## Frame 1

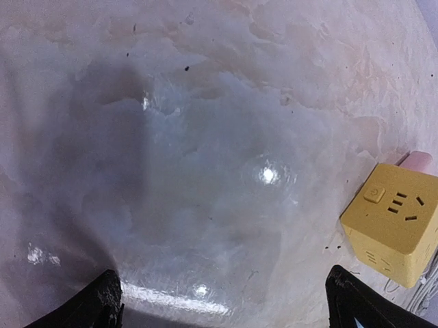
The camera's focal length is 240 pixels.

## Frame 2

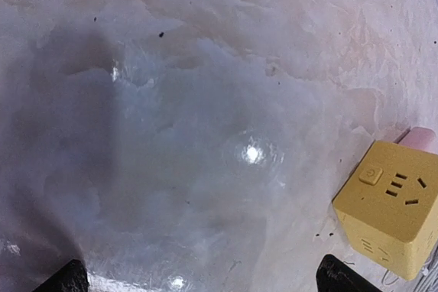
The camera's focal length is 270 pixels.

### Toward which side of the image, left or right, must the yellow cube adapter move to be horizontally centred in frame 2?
left

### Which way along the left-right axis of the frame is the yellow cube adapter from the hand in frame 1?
right

